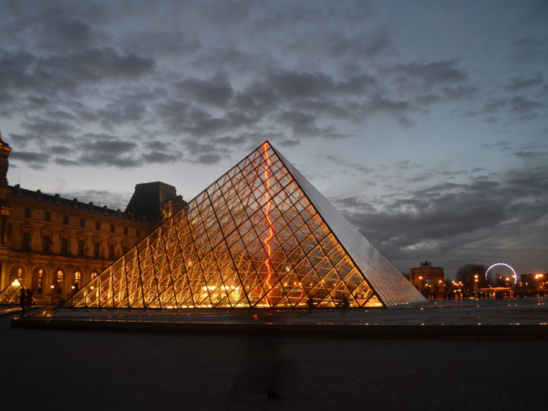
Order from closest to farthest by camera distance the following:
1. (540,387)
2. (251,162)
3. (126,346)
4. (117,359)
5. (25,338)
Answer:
(540,387)
(117,359)
(126,346)
(25,338)
(251,162)

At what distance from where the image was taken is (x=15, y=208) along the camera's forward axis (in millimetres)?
46631

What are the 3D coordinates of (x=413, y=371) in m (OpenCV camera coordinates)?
(1.83, 2.17, 6.39)

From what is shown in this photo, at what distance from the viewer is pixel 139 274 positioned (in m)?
24.9

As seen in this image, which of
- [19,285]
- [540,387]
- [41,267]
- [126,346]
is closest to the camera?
[540,387]

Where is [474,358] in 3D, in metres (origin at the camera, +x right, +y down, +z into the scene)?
(2.97, 2.27, 7.26)

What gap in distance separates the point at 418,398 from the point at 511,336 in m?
5.25

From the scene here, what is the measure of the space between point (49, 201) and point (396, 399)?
173ft

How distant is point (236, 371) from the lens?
6793mm

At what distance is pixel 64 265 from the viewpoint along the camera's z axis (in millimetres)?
50962

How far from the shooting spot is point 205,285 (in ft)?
73.9

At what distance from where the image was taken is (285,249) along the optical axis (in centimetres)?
2157

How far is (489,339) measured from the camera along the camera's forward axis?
9368mm

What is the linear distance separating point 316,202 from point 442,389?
17.9 meters

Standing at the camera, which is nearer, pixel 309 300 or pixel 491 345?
pixel 491 345

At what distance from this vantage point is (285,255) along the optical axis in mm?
21444

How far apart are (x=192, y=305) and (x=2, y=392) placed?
55.5ft

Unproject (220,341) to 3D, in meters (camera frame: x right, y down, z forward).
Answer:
(-1.15, 2.94, 10.43)

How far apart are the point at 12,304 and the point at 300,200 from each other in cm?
2276

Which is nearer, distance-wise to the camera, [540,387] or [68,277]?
[540,387]

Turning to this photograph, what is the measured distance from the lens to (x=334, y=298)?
19449 millimetres

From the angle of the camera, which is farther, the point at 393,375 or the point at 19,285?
the point at 19,285

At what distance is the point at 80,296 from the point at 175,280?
22.0 feet
